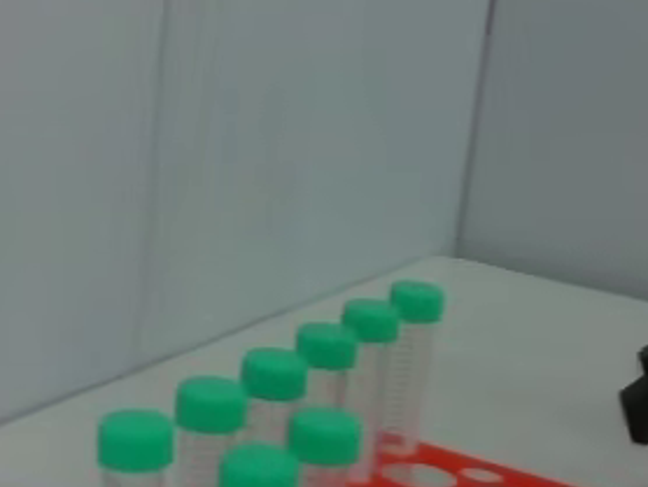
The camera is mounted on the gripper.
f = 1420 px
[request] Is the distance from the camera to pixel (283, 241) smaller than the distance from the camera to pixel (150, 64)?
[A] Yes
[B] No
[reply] B
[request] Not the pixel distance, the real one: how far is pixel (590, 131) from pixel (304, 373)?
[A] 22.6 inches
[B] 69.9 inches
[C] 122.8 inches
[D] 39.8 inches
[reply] A
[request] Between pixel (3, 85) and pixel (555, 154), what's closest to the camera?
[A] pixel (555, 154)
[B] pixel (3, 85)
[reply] B
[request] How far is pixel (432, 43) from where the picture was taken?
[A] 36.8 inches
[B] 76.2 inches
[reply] A
